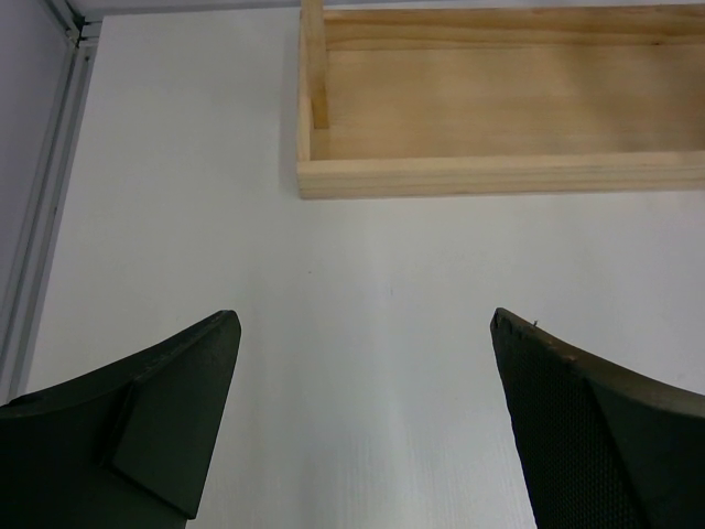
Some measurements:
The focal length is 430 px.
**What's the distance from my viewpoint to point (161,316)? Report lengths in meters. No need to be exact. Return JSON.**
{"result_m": 0.42}

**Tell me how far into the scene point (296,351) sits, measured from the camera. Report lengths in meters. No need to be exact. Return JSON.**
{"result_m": 0.41}

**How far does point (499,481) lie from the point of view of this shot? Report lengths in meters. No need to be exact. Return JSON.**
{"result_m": 0.37}

